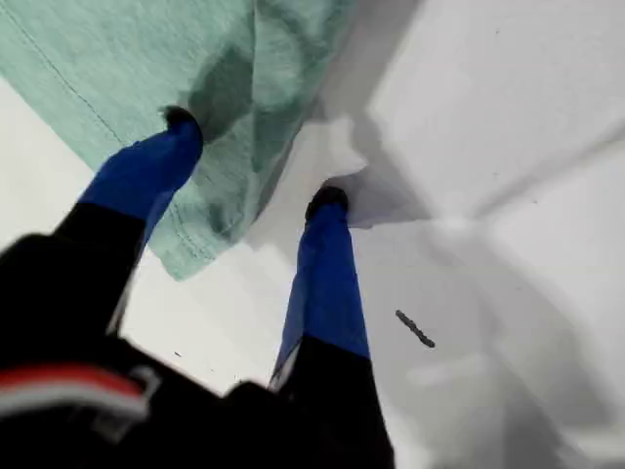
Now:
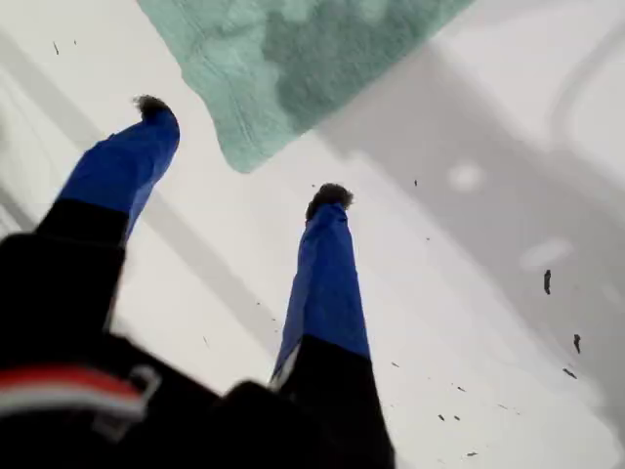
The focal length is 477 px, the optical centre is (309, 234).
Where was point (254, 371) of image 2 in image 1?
hidden
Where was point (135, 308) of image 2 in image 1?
out of view
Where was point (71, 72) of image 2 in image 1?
out of view
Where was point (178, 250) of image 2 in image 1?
out of view
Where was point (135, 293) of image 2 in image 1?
out of view
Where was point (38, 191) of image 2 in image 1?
out of view
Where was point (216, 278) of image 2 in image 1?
out of view
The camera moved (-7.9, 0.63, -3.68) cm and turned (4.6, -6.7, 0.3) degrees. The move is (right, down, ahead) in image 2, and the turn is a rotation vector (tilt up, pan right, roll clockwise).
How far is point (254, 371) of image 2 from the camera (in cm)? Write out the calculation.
Match in image 1: hidden, so can't triangulate
Estimated depth ≈ 32.1 cm
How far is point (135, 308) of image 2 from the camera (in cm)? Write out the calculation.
Match in image 1: out of view, so can't triangulate
Estimated depth ≈ 35.1 cm
